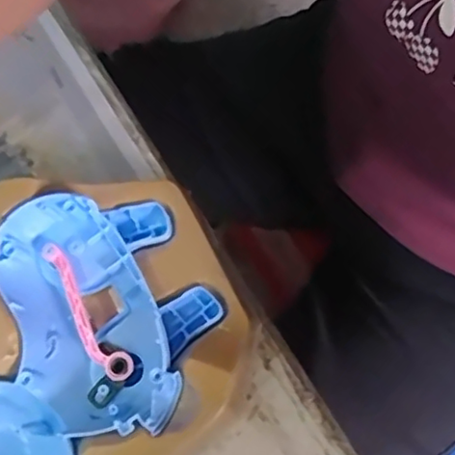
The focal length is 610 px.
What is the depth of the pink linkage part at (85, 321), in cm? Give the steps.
Edge pixels: (43, 251), (125, 380)
Real size ~ 7.7 cm
Size in pixels = sqrt((125 - 43)**2 + (380 - 251)**2) = 153 px
Depth = focal length * real size / size in pixels = 610 * 7.7 / 153 = 30.7 cm
